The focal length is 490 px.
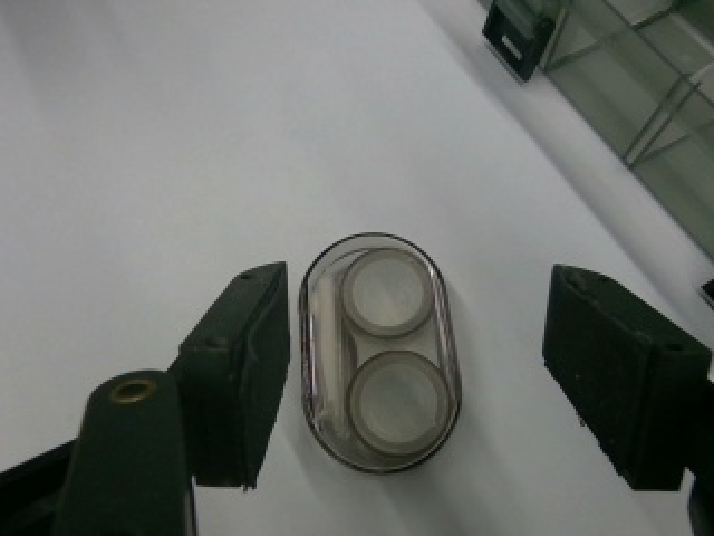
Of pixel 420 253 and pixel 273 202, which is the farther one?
pixel 273 202

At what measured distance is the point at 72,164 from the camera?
17.8 centimetres

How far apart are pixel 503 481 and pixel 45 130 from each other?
19.8 centimetres

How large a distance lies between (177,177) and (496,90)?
12.0 centimetres

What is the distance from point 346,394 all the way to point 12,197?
14.1 cm

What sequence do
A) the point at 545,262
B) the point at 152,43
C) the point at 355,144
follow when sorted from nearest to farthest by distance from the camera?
1. the point at 545,262
2. the point at 355,144
3. the point at 152,43

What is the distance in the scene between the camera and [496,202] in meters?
0.160

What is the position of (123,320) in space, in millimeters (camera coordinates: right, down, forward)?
(-72, 16, 154)

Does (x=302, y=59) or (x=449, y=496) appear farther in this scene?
(x=302, y=59)

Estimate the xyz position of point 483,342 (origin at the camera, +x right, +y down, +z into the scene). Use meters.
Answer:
(0.038, 0.022, 0.143)

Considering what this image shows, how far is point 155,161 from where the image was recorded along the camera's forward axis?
17.6 centimetres

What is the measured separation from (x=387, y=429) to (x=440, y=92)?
0.403ft

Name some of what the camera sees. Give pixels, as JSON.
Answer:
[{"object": "small clear oval case", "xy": [384, 349]}]

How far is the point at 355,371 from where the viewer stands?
12.4 centimetres

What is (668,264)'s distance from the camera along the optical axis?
0.148m

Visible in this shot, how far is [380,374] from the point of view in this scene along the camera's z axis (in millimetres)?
124

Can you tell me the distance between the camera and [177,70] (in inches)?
7.53

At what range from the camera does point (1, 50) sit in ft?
0.661
